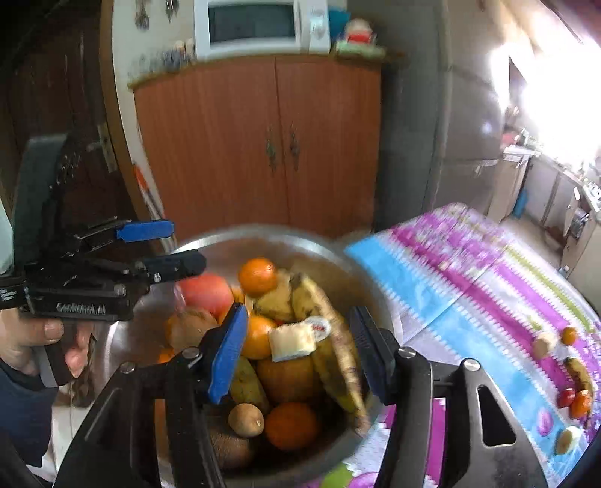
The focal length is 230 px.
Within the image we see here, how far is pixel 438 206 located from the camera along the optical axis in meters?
0.766

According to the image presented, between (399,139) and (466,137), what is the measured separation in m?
0.278

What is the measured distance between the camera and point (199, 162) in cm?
58.6

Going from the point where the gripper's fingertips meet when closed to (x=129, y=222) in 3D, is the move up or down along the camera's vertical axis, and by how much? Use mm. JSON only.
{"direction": "up", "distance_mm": 61}

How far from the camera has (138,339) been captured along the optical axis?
0.195 m

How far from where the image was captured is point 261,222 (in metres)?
0.789

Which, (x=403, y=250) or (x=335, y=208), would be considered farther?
(x=335, y=208)

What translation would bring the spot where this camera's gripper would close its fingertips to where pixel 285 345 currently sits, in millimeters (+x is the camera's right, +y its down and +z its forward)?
(-11, 31, 22)

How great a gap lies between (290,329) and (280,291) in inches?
2.44

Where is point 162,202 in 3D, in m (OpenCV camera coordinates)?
(-0.419, -0.141, 0.599)

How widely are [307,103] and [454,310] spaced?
67.2cm

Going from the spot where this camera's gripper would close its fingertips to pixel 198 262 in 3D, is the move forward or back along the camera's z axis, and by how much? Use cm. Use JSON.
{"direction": "forward", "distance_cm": 1.9}

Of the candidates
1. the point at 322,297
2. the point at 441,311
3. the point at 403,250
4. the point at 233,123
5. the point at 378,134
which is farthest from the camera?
the point at 378,134

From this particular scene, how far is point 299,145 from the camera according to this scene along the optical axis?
69.0 centimetres

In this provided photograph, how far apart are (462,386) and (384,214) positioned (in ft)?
3.380

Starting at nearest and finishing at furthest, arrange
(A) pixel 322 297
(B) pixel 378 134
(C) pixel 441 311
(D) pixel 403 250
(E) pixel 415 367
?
(E) pixel 415 367
(A) pixel 322 297
(C) pixel 441 311
(D) pixel 403 250
(B) pixel 378 134

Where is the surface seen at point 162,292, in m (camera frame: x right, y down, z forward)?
(-0.174, 0.055, 0.250)

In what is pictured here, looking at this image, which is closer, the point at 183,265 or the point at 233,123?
the point at 183,265

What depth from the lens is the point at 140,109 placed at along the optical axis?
41.6 cm

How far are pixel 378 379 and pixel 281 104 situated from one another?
707mm

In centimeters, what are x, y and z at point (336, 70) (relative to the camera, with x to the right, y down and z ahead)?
(11.8, -57.9, 57.5)

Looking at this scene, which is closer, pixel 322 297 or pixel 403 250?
pixel 322 297

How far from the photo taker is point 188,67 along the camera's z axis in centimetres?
40.8

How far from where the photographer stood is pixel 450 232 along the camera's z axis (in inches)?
15.33

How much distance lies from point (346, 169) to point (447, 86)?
0.501 m

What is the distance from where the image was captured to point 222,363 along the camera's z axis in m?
0.071

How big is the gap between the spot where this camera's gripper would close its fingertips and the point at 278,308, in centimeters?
8.1
